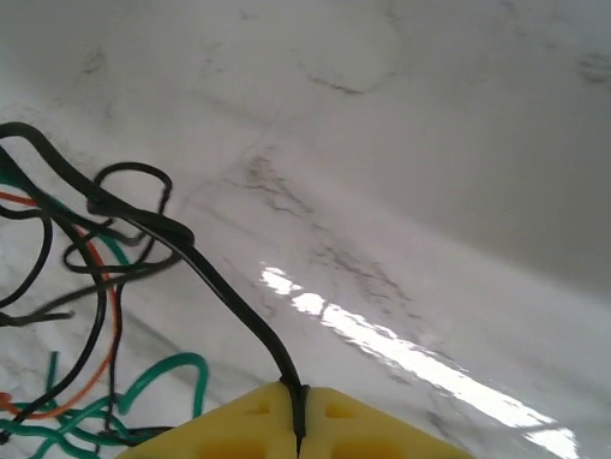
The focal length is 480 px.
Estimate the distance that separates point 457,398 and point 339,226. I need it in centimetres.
Just about 6.1 cm.
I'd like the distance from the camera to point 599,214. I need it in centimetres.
Around 11.3 cm.
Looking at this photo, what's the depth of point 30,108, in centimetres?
Maybe 20.5 cm.
